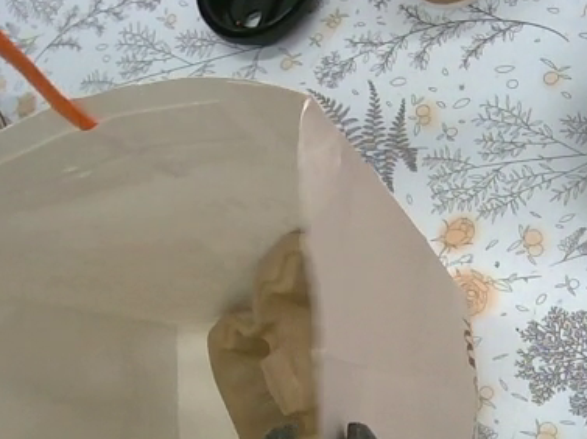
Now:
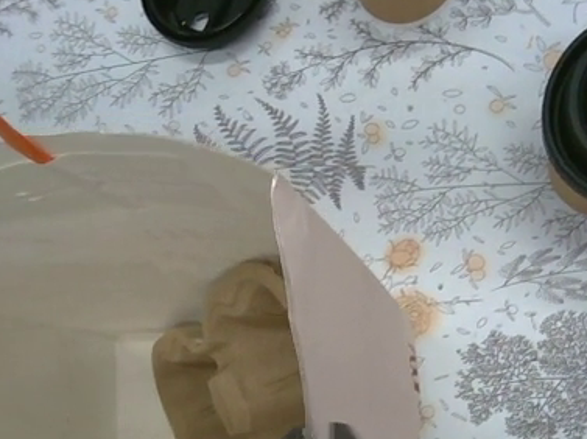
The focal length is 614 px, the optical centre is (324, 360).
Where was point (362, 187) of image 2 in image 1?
[414, 169]
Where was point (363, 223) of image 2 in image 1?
[416, 204]
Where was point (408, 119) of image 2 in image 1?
[460, 97]
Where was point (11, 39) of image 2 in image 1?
[80, 52]
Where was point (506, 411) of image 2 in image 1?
[570, 390]
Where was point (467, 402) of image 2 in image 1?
[528, 381]
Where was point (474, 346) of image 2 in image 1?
[533, 323]
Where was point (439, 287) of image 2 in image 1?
[496, 264]
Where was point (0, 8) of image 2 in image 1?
[70, 25]
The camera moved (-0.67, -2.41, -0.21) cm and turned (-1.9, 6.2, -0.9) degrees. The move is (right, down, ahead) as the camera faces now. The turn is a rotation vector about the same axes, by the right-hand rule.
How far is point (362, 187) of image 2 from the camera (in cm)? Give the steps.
In image 1: (414, 169)
Lens distortion: small
Without the rotation = (414, 169) rotated by (1.9, -6.2, 0.9) degrees = (351, 149)
Disparity in y = 149 - 187 = -38 px
Pixels from centre = 149 - 360 = -211 px
Depth = (focal length * move down - pixels from centre * move ahead) / disparity = (614 * (-2.41) - (-211) * (-0.21)) / (-38) = (-1479.74 - 44.31) / (-38) = -1524.05 / (-38) = 40.1 cm
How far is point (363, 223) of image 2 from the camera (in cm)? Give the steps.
In image 1: (416, 204)
Lens distortion: small
Without the rotation = (416, 204) rotated by (1.9, -6.2, 0.9) degrees = (352, 185)
Disparity in y = 185 - 223 = -38 px
Pixels from centre = 185 - 360 = -175 px
Depth = (focal length * move down - pixels from centre * move ahead) / disparity = (614 * (-2.41) - (-175) * (-0.21)) / (-38) = (-1479.74 - 36.75) / (-38) = -1516.49 / (-38) = 39.9 cm
